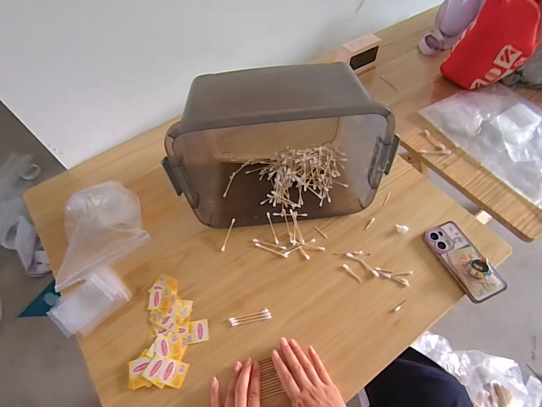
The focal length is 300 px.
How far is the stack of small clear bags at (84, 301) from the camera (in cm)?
55.2
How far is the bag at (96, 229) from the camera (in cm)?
58.1
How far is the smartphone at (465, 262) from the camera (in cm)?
58.0
